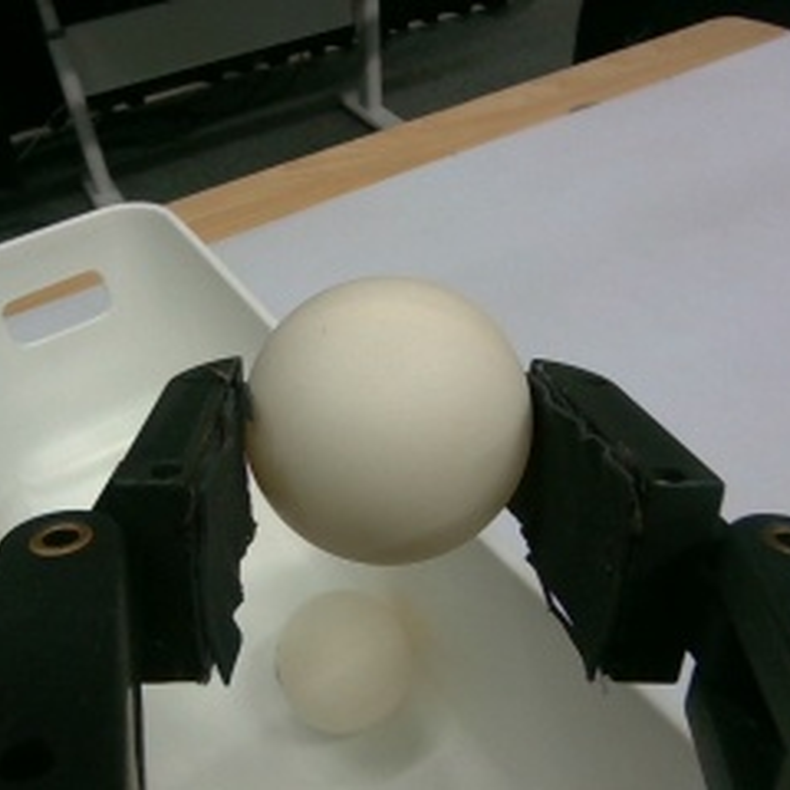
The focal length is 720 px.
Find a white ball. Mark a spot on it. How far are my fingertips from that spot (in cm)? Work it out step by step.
Where the fingertips would meet: pixel (380, 442), depth: about 11.4 cm
White ball: pixel (347, 650), depth: about 22.9 cm
Ahead = object depth - fingertip depth = 22.9 - 11.4 = 11.5 cm
Right of the fingertips: about -0.1 cm
Down from the fingertips: about 7.4 cm
Straight-line distance = sqrt(ahead^2 + right^2 + down^2) = sqrt(11.5^2 + (-0.1)^2 + 7.4^2) = 13.7 cm
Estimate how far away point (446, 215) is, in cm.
42.3
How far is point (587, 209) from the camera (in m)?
0.416
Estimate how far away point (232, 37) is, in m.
1.727
